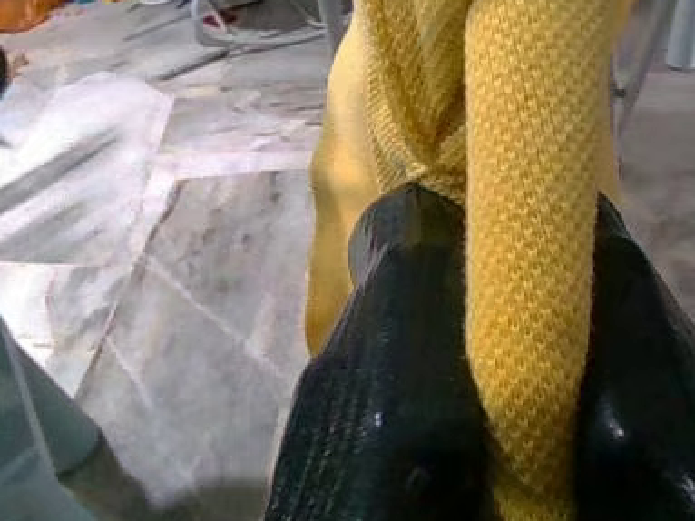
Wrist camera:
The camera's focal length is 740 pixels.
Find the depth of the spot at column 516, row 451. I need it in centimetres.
5.7 centimetres
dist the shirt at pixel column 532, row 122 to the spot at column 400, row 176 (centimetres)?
2.7 centimetres
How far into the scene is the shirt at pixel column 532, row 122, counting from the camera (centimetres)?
5.7 centimetres
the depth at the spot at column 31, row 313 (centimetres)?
124.9 centimetres
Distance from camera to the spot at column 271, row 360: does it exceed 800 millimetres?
Yes
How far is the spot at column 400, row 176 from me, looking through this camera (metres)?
0.082 metres
